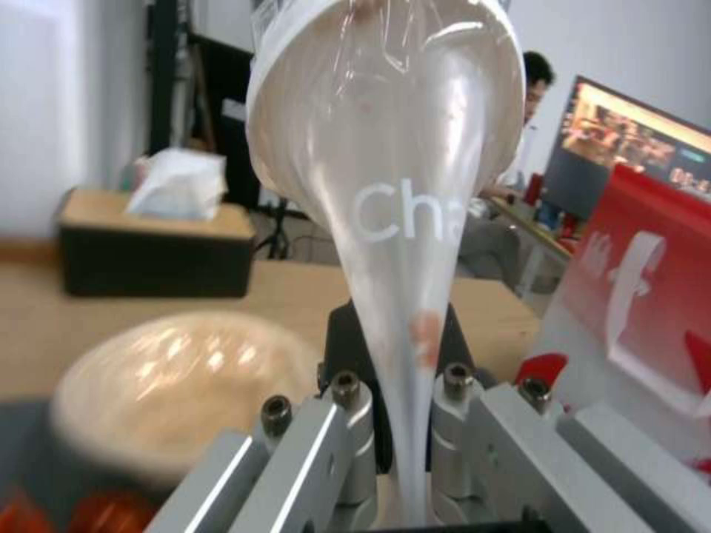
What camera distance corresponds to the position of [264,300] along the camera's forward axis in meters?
0.586

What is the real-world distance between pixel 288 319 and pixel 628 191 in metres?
0.464

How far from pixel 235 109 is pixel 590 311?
89.48 inches

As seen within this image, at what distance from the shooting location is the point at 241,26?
217.9cm

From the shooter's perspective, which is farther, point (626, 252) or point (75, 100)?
point (75, 100)

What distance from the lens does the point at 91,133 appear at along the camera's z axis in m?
0.525

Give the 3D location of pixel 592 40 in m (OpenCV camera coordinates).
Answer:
(1.981, -1.433, 2.959)

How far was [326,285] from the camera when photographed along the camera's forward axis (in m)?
0.685

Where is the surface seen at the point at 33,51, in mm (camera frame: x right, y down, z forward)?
(-359, -182, 395)

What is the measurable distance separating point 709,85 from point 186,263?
16.084 ft

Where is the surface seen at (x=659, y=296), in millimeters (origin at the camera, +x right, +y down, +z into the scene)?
(310, 21, 361)

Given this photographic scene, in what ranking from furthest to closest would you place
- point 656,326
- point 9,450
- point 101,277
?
point 101,277
point 656,326
point 9,450

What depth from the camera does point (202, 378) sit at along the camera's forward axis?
365 millimetres

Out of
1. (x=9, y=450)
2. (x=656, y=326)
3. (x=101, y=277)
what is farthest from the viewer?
(x=101, y=277)

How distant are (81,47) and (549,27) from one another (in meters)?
3.256

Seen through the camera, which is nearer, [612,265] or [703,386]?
[703,386]

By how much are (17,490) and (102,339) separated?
157 mm

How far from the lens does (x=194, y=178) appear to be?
485mm

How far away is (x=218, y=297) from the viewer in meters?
0.525

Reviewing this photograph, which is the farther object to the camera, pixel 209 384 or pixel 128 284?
pixel 128 284

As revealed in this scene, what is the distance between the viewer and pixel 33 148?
0.418 metres

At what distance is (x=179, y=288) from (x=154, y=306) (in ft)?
0.152

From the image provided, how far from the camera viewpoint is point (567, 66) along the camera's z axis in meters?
2.979
